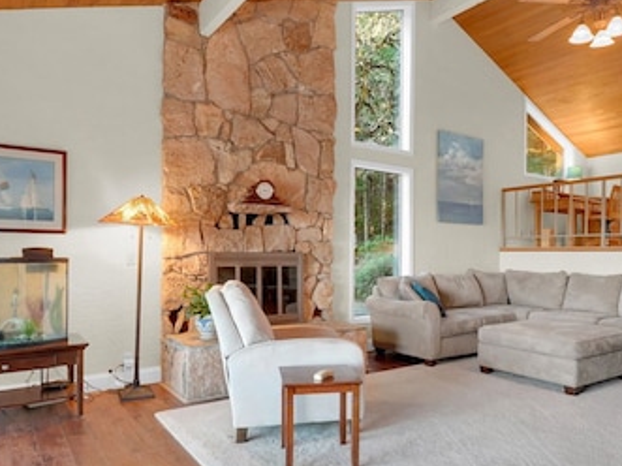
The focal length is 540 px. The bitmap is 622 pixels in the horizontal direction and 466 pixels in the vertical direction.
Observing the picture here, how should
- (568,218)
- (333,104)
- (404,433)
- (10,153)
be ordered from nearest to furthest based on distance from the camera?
(404,433) < (10,153) < (333,104) < (568,218)

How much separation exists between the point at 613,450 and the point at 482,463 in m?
0.80

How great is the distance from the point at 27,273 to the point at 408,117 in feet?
15.0

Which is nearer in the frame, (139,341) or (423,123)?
(139,341)

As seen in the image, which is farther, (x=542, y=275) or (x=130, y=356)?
(x=542, y=275)

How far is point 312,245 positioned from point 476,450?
3012mm

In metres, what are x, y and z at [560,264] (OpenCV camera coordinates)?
(3.12, 0.39, 6.63)

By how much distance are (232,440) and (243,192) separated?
8.46 ft

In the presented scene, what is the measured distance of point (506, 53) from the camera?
727 cm

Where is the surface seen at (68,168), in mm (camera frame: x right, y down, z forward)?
(-1851, -497, 4259)

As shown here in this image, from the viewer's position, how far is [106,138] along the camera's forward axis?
4437 millimetres

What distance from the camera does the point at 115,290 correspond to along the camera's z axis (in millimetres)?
4478

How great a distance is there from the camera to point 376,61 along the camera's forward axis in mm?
6510

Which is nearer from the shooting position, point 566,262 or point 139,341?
point 139,341

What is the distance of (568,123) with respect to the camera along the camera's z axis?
323 inches

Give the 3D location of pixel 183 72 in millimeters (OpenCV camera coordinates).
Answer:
(-1108, -1406, 4826)

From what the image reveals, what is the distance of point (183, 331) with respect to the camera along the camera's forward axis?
15.7ft

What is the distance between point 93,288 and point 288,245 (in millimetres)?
1877

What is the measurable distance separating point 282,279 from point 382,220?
165 cm

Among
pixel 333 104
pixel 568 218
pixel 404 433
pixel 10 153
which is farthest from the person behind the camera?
pixel 568 218

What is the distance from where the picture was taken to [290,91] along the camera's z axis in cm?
557

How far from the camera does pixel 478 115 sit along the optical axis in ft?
23.9

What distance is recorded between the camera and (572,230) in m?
7.00
